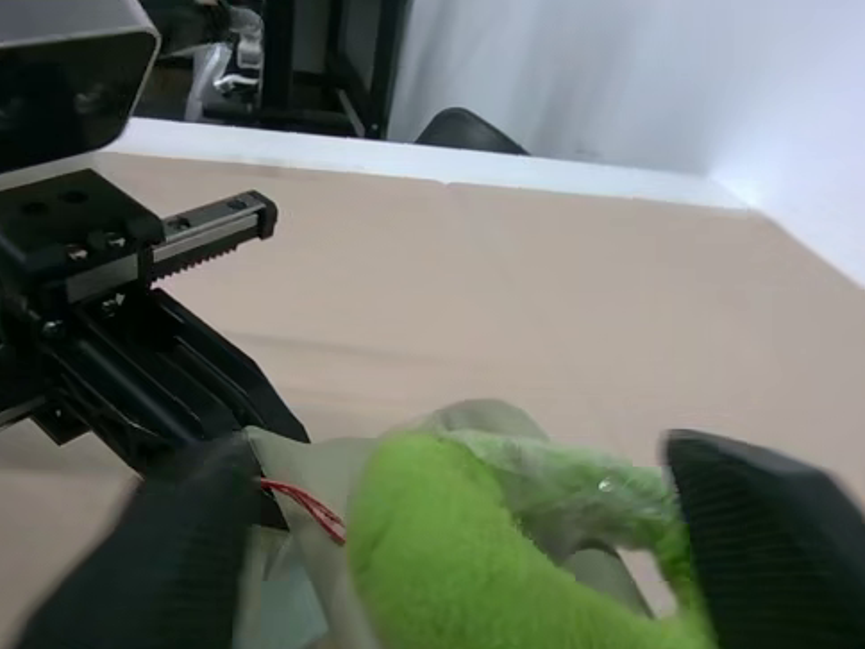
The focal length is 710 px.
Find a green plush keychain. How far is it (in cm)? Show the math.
Pixel: (458, 514)
Opposite edges: (349, 528), (713, 646)
Size in the image = sqrt((713 - 349)^2 + (646 - 528)^2) = 383 px
Actual size ≈ 4.8 cm
Depth = focal length * actual size / size in the image = 710 * 4.8 / 383 = 8.9 cm
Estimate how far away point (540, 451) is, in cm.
10.9
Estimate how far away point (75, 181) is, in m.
0.170
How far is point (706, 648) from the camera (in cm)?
8.6
